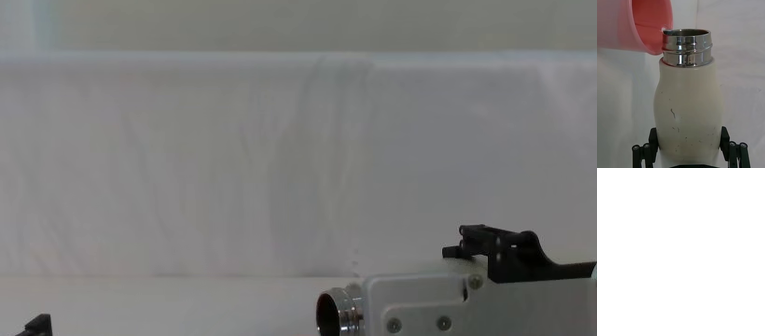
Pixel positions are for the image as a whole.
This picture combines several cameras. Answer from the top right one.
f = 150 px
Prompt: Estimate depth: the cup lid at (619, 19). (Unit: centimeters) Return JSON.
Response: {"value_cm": 10.8}

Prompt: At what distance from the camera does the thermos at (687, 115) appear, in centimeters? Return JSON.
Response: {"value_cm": 12.2}

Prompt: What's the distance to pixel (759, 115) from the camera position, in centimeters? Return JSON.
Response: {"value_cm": 44.0}

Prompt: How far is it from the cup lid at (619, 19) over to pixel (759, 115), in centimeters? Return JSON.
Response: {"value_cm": 44.9}

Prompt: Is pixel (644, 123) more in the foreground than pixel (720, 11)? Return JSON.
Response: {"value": true}

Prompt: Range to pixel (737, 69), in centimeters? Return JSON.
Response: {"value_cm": 45.9}

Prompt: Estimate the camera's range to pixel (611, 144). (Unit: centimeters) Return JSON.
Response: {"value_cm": 20.2}

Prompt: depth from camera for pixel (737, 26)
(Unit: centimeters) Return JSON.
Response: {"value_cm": 45.6}

